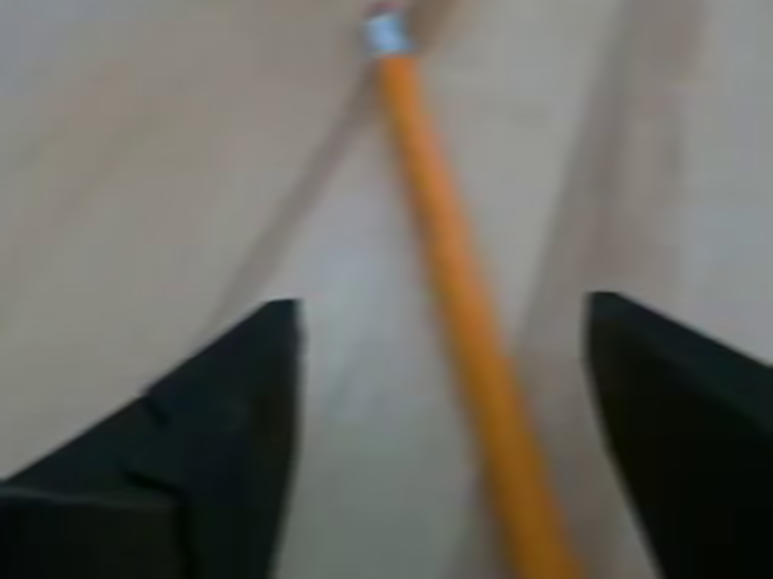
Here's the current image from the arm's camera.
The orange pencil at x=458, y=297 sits 0.02 metres from the gripper's fingertips.
